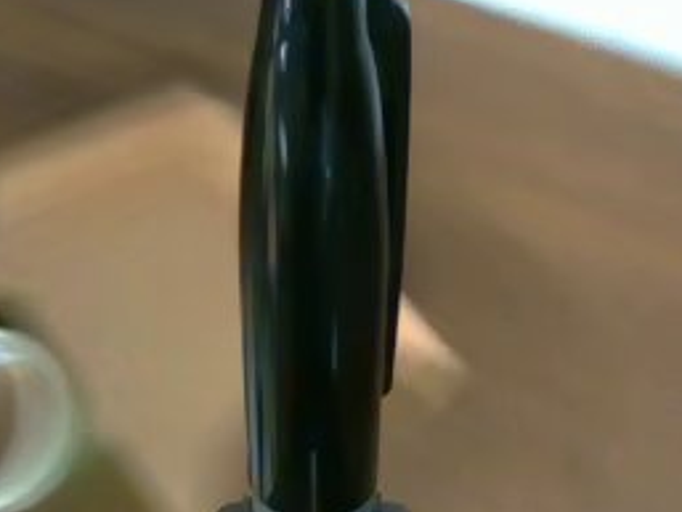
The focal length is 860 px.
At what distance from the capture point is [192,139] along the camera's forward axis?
1.715 ft

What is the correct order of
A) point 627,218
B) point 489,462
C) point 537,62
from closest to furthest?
point 489,462 < point 627,218 < point 537,62

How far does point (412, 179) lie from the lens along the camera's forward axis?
50.9cm

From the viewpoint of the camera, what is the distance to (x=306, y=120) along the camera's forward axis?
0.07m

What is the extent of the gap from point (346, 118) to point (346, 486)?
35 mm

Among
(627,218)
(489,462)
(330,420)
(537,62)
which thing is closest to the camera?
(330,420)

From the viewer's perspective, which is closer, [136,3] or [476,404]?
[476,404]

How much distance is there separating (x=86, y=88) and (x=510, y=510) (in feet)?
1.17

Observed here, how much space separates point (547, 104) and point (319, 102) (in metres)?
0.47

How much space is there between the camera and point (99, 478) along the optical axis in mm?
463

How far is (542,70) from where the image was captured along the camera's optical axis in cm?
52.7

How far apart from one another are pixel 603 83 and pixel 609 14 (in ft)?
0.16

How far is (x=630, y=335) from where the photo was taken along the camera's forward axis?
47.2cm

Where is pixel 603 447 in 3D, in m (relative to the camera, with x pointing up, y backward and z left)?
(-0.099, -0.454, -0.136)

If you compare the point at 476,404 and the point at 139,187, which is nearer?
the point at 476,404

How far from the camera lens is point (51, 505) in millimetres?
460

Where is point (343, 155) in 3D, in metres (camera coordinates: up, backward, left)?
(0.009, -0.073, 0.000)

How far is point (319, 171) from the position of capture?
0.239 feet

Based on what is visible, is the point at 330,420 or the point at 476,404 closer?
the point at 330,420

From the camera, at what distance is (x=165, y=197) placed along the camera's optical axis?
512mm

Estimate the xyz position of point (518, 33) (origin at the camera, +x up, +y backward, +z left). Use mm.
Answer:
(140, -537, -111)

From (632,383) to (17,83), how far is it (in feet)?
1.36

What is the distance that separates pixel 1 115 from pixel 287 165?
519 mm
